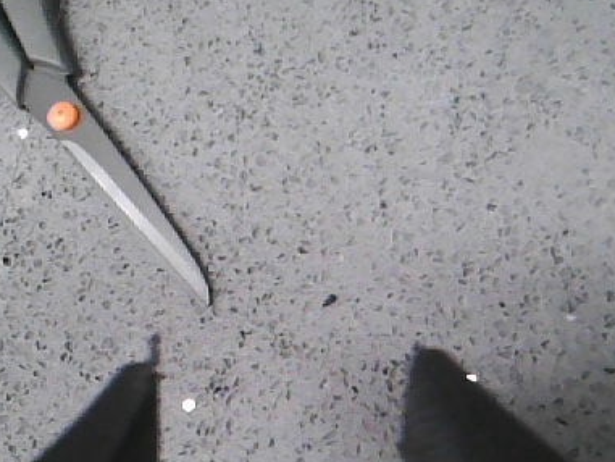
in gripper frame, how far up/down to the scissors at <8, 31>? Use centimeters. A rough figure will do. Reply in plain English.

The up/down offset of the scissors at <8, 31> from the tool axis, in the gripper's frame, is 3 centimeters up.

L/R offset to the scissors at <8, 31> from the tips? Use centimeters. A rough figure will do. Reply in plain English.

The side-to-side move that centers the gripper on the scissors at <8, 31> is 9 centimeters left.

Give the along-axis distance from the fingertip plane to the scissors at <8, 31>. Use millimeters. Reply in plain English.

Moving straight along its axis, the tool tip reaches the level of the scissors at <8, 31> after 182 millimeters.

